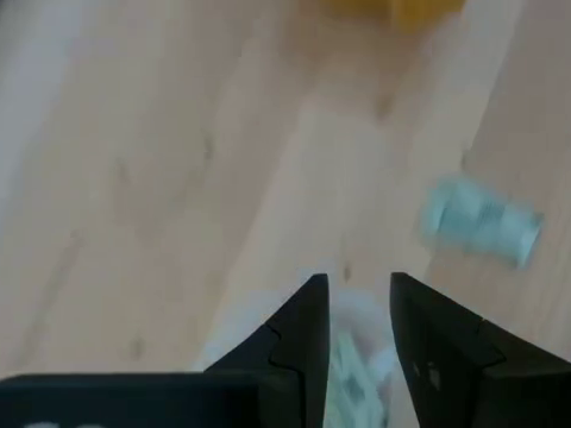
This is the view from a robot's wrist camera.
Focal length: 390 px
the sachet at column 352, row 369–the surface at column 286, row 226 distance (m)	0.08
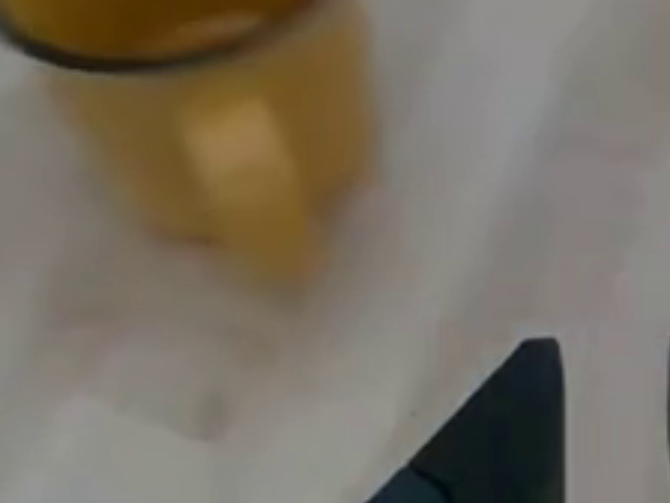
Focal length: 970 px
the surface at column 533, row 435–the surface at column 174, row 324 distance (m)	0.25
